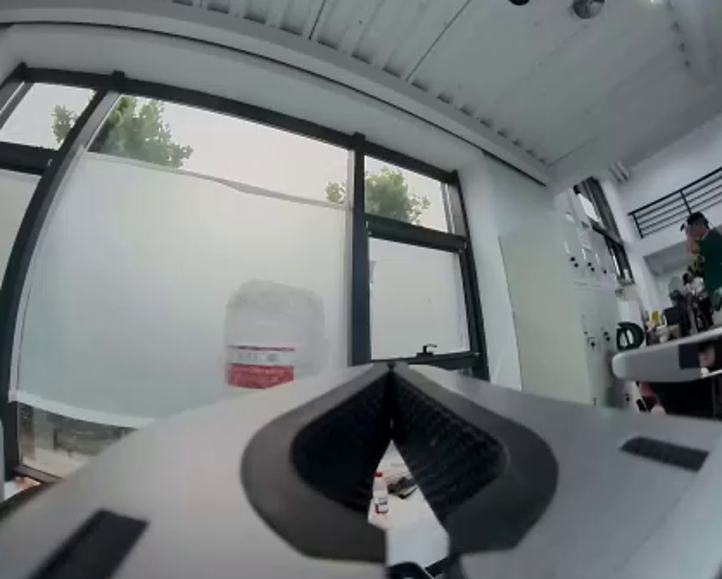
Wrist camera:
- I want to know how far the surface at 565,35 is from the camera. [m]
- 0.885 m
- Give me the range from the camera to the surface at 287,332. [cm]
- 63.4 cm
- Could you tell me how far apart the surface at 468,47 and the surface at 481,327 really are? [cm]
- 188.4 cm
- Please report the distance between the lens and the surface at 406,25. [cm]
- 104.1 cm
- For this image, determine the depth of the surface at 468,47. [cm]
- 113.6 cm
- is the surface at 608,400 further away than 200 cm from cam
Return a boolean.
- False
